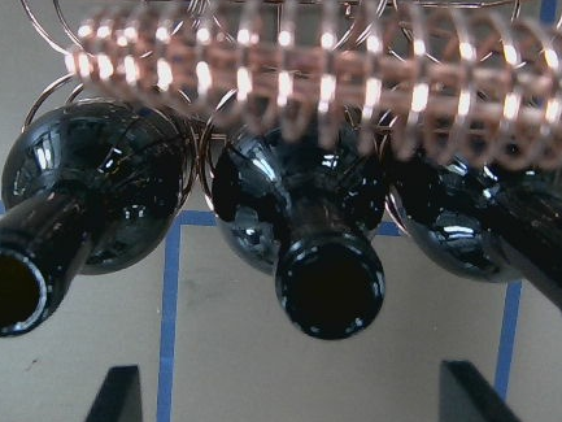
- lateral delta fingertips to the bottle at (97, 170)
Answer in millimetres. Leave out the unit. Positive means left.
= 64
- What's the range from the camera to the bottle at (97, 170), in millimetres? Leave out the unit.
= 214
- In the eye-in-hand camera, how far vertically is the bottle at (97, 170) from the gripper's approach line, in millimetres? Leave out the unit. Use signs: + is up.
= 52
